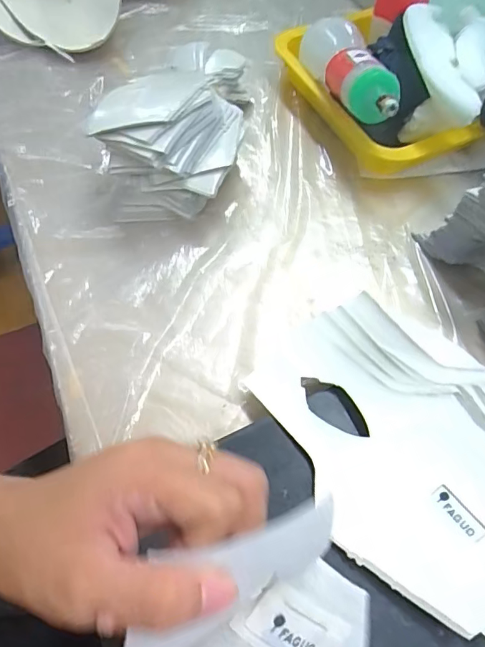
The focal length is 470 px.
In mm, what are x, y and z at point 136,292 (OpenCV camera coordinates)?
(-95, -28, 427)

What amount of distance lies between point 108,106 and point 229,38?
0.286 m

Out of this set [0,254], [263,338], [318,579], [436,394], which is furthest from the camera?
[0,254]

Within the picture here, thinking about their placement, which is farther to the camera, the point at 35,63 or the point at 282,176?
the point at 35,63

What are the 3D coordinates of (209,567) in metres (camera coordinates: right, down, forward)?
(-0.011, 0.085, 0.165)

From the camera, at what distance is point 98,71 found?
0.604 meters

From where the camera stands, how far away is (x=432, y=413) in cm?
31.4

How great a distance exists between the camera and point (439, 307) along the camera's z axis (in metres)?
0.414

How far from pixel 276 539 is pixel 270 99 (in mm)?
520

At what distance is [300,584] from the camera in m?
0.222

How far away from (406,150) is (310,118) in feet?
0.466

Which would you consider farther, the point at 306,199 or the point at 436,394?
the point at 306,199

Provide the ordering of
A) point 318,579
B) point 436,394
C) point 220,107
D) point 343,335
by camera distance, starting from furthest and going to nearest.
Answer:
point 220,107 > point 343,335 > point 436,394 > point 318,579

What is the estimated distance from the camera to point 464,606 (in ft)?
0.873

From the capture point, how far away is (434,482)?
298 mm

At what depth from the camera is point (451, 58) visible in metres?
0.452

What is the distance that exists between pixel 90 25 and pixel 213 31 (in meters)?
0.171

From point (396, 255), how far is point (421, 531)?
0.246 metres

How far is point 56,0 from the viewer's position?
2.033 ft

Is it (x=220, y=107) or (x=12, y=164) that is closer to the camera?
(x=220, y=107)

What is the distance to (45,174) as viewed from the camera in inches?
19.96

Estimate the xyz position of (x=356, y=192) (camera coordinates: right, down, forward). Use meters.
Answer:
(0.118, -0.136, 0.491)

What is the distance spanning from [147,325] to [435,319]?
0.248m
